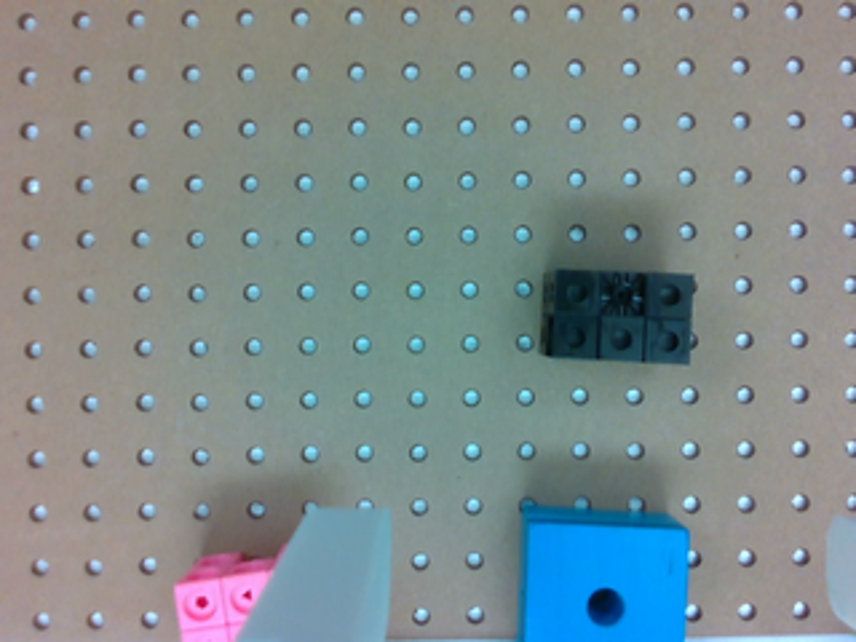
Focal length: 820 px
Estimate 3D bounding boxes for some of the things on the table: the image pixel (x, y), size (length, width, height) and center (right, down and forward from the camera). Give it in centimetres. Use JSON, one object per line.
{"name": "black block", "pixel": [576, 292], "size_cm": [2.0, 1.7, 3.9], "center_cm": [6.1, -1.2, 36.4]}
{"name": "pink block", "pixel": [218, 560], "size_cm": [2.1, 0.5, 1.9], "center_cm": [-9.5, 11.0, 37.6]}

